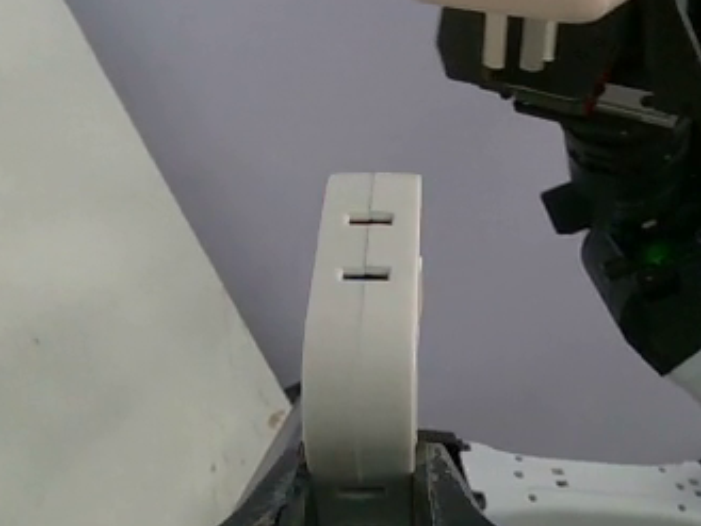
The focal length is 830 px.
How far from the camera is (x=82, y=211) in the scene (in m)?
0.58

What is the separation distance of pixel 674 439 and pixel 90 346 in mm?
569

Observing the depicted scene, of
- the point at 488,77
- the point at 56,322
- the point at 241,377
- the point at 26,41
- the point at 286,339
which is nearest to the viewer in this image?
the point at 488,77

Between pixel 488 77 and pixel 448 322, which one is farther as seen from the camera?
pixel 448 322

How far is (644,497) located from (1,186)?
1.432ft

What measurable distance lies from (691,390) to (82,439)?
1.100 ft

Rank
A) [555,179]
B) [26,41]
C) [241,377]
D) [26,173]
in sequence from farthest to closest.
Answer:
[555,179] > [241,377] > [26,41] > [26,173]

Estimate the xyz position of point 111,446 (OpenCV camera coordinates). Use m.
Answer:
(-0.133, 0.103, 0.471)

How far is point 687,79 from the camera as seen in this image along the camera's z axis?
0.845ft

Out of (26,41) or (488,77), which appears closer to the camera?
(488,77)

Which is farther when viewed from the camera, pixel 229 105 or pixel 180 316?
pixel 229 105

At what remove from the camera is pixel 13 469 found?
389 mm

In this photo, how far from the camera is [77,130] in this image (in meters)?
0.64

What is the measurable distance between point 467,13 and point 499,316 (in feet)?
1.74

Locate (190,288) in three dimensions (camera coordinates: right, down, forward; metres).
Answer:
(-0.129, 0.022, 0.688)

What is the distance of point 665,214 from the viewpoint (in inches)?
15.36

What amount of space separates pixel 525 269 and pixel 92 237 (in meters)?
0.40

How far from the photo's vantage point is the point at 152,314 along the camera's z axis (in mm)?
599

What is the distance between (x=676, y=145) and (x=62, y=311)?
34.8cm

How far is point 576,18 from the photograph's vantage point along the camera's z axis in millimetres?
208

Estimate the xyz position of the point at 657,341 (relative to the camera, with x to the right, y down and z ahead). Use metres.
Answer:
(0.156, 0.040, 0.410)

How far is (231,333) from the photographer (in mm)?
721

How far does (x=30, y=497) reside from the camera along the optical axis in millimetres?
390
